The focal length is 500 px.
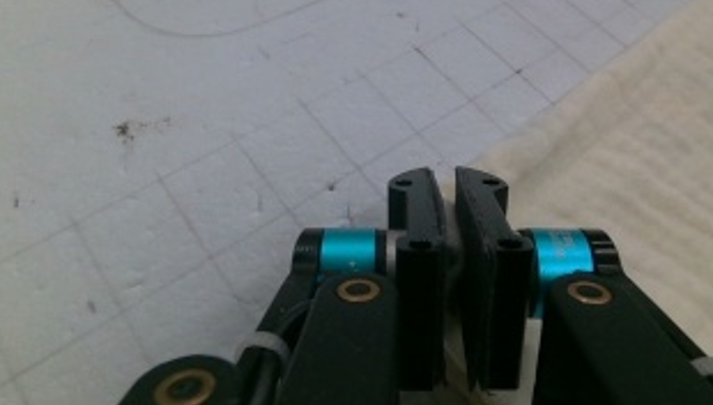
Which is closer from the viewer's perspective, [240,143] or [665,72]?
[240,143]

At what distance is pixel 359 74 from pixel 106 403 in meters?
0.097

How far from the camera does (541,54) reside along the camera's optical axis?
149 mm

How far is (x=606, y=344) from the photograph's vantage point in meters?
0.059

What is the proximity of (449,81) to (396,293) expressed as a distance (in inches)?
3.44

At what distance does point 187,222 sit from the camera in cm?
11.5

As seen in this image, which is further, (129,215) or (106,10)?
(106,10)

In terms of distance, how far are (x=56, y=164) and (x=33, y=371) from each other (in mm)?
47

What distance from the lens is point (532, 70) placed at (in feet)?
0.475

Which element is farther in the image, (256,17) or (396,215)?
(256,17)

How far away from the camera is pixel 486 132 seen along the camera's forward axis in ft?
0.434

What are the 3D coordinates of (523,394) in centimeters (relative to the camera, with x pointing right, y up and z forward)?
(2.8, -3.2, 8.3)

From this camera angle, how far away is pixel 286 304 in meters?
0.078

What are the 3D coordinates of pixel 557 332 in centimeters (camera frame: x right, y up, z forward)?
(2.7, -1.8, 6.7)

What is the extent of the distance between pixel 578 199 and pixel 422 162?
0.039 meters

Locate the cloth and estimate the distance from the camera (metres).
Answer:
(711, 178), 0.129 metres

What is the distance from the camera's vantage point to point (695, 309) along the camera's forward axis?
110 millimetres

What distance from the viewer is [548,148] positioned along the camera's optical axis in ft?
0.415
